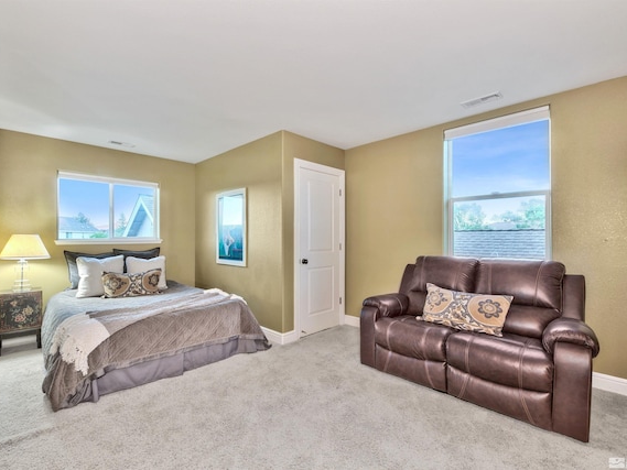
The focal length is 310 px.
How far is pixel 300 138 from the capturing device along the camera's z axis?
151 inches

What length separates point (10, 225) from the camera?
3473 millimetres

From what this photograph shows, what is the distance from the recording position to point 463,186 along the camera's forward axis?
11.3 feet

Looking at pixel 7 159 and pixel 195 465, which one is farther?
pixel 7 159

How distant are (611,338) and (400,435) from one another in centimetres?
200

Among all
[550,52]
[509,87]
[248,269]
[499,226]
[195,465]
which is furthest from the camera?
[248,269]

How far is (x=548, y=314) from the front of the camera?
247 cm

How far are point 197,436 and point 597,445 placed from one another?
238 centimetres

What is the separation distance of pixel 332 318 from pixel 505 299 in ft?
7.24

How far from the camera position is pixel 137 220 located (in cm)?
454

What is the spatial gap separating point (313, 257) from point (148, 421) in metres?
2.44

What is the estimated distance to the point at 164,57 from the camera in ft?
7.00

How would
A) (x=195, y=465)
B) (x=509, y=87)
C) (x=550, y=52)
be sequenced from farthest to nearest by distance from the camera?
(x=509, y=87)
(x=550, y=52)
(x=195, y=465)

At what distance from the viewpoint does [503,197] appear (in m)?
3.17

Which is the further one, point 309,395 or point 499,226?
point 499,226

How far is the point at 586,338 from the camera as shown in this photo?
192cm

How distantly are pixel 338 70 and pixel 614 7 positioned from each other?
1.58m

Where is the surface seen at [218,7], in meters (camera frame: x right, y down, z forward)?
(-0.52, -1.25, 1.68)

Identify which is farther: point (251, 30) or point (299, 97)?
point (299, 97)

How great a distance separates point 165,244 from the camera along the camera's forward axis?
15.6 ft

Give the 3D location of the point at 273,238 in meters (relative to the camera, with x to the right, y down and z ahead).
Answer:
(-0.48, 0.04, 3.71)

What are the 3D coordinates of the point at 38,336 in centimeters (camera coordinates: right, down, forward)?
(-309, 113, 334)

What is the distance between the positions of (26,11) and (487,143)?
149 inches
